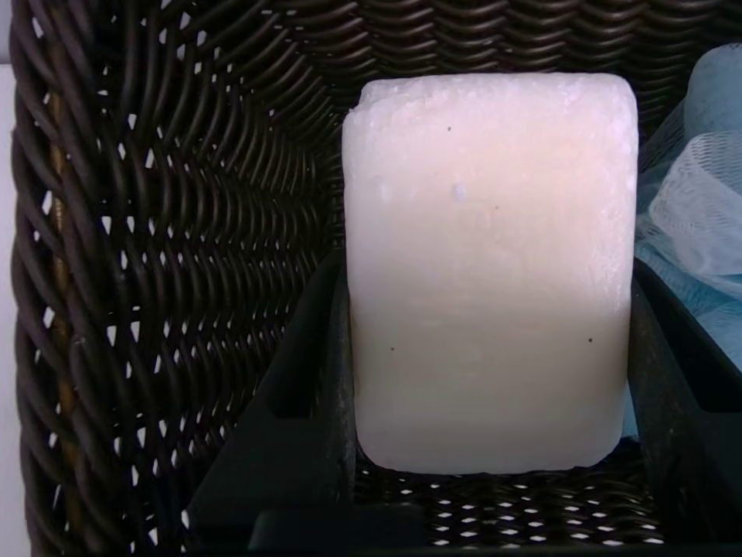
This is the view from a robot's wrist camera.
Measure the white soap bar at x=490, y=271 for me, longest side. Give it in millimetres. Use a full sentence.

The length of the white soap bar at x=490, y=271 is about 88 mm.

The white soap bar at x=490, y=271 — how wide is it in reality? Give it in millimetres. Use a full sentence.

The white soap bar at x=490, y=271 is approximately 62 mm in width.

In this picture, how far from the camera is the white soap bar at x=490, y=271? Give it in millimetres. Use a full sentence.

From the viewpoint of this photo, the white soap bar at x=490, y=271 is 105 mm away.

